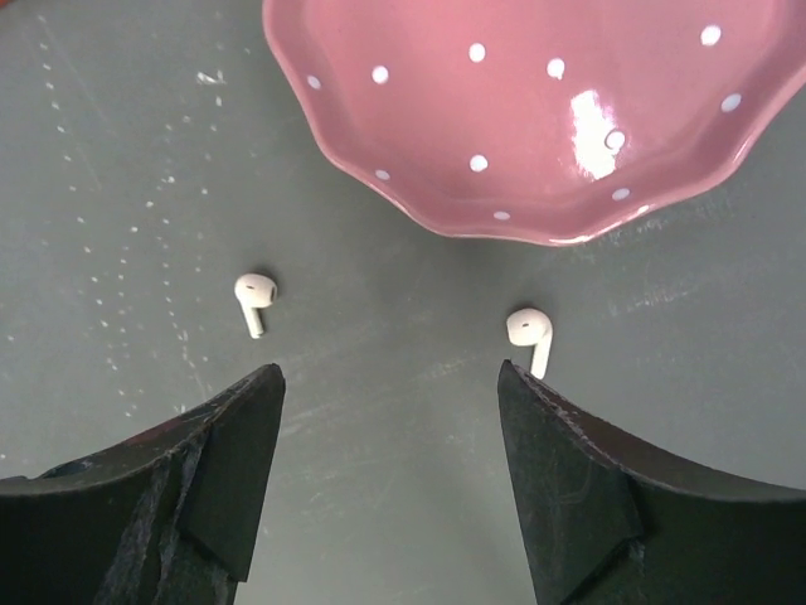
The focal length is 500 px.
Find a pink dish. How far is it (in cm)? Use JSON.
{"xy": [527, 120], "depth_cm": 18.7}
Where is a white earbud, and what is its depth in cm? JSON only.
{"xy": [530, 328], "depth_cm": 20.1}
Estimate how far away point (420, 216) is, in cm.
18.7
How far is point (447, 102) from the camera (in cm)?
19.0
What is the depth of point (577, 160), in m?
0.186
